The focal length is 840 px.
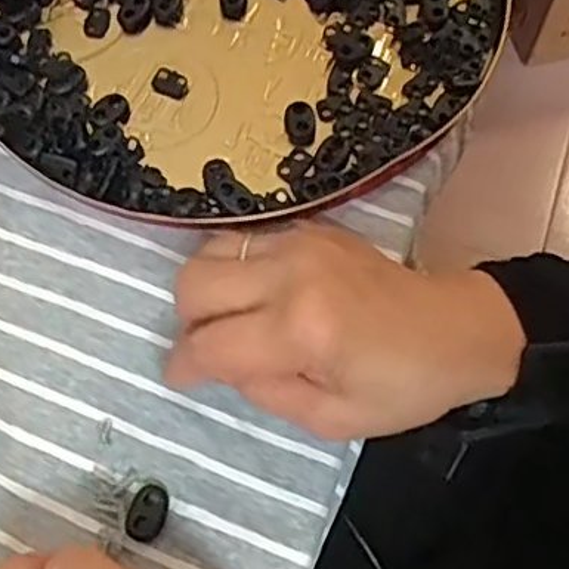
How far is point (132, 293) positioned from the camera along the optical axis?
381 mm

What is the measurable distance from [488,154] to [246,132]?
3.123 ft

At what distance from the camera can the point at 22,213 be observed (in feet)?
1.300

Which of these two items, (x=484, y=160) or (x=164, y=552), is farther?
(x=484, y=160)

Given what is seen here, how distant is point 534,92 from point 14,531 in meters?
1.195

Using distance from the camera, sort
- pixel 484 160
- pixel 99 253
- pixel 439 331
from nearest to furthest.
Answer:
1. pixel 439 331
2. pixel 99 253
3. pixel 484 160

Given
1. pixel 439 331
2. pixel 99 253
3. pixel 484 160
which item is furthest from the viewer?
pixel 484 160

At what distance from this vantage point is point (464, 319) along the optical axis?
0.340m

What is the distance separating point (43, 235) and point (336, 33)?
18.2 cm

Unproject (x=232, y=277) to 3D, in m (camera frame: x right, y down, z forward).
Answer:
(-0.020, -0.003, 0.323)

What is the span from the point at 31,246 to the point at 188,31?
142 mm

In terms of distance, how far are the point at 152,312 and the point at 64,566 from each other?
0.121 metres

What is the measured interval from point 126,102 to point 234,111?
0.181 ft

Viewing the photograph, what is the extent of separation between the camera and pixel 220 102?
416 millimetres

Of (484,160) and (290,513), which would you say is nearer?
(290,513)

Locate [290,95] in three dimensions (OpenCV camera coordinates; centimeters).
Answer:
(0.3, -9.4, 41.4)

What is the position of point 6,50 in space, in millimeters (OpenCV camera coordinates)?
(-144, -121, 420)

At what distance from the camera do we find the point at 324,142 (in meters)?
0.406

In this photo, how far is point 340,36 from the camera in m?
0.432

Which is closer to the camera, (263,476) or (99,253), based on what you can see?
(263,476)

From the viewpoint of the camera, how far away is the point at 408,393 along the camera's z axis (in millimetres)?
319

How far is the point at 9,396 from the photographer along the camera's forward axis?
0.362 meters

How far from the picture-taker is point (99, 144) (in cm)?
39.7
